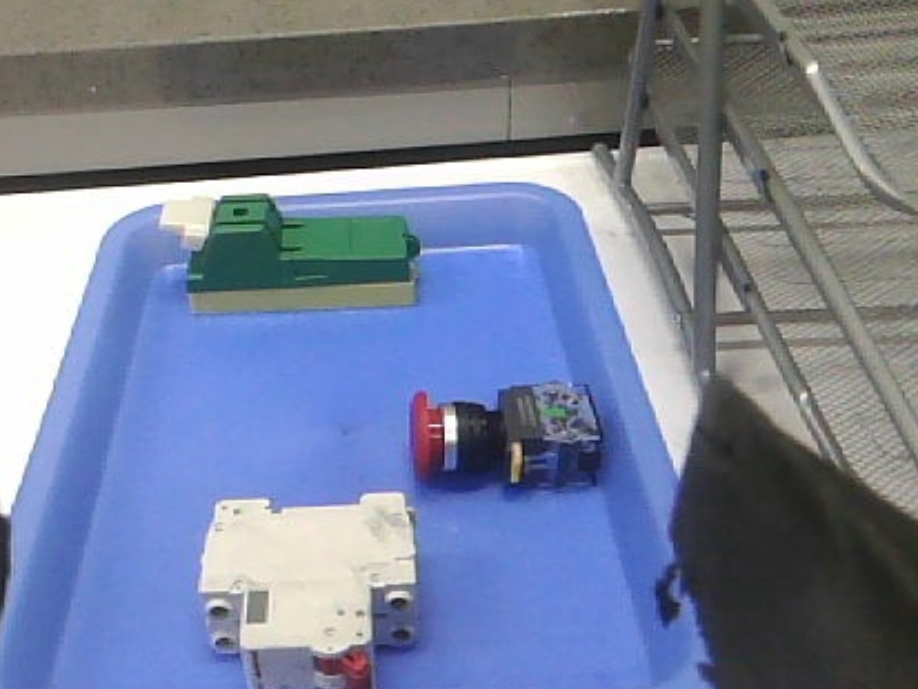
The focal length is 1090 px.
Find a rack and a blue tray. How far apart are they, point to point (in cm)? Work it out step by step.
Rack: pixel (914, 332), depth: about 51.9 cm
Blue tray: pixel (178, 410), depth: about 51.4 cm
Gap in the image plane: about 34.9 cm
Depth gap = 51.9 - 51.4 = 0.5 cm
Straight-line distance = sqrt(gap in the image plane^2 + depth gap^2) = sqrt(34.9^2 + 0.5^2) = 34.9 cm
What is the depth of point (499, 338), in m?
0.543
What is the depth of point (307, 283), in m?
0.563
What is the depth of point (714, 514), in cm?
10.3
